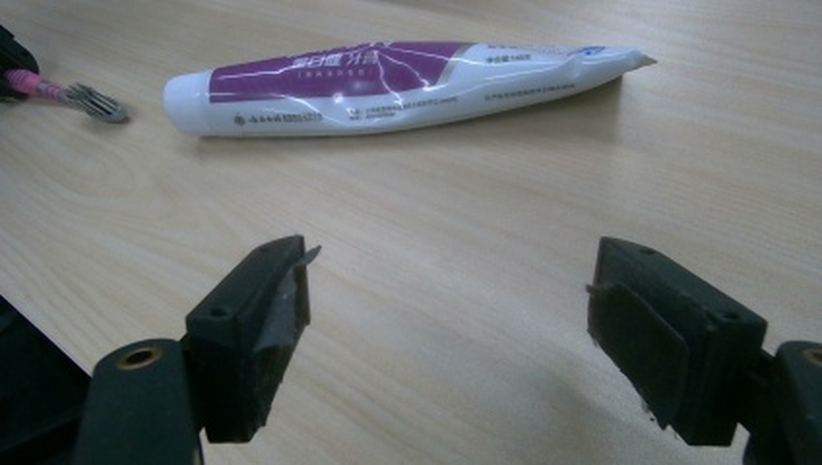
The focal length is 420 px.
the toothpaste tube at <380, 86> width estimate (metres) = 0.035
